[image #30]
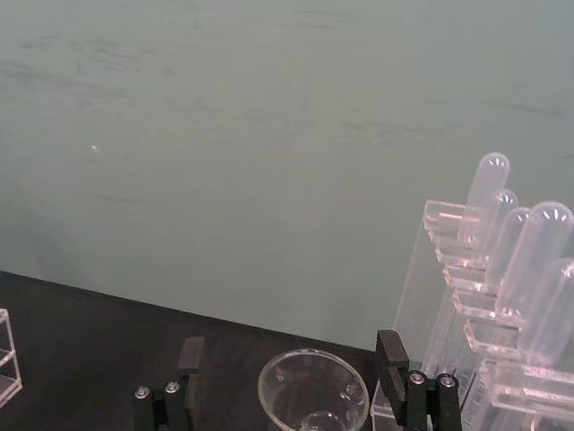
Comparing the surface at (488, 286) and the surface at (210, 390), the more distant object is the surface at (210, 390).
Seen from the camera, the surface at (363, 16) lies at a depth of 535mm.
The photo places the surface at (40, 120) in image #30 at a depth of 679mm.
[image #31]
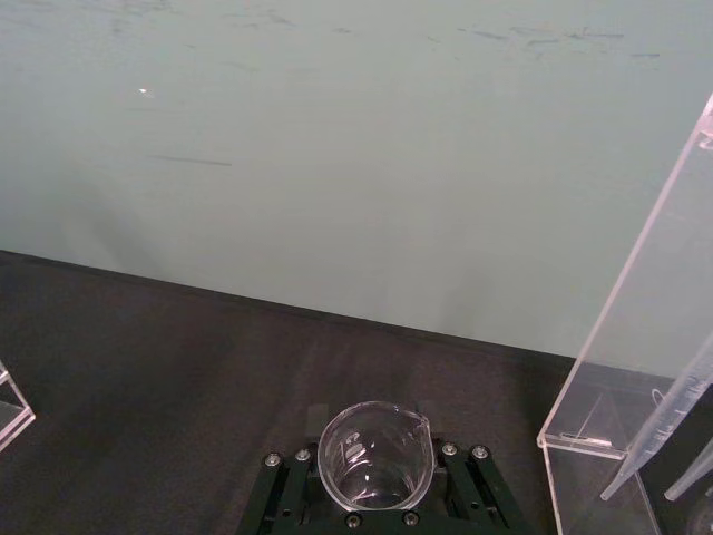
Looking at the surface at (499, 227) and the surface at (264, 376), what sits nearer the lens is the surface at (264, 376).
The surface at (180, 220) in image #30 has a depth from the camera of 718mm.
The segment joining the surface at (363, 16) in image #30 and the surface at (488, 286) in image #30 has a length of 439mm.
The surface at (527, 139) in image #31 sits 479mm from the camera.
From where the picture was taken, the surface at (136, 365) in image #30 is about 363mm away.
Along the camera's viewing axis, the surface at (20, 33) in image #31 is 557mm out.
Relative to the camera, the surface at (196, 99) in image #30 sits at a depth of 620mm.
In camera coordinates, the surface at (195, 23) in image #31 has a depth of 497mm.
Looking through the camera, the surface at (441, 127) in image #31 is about 496mm away.
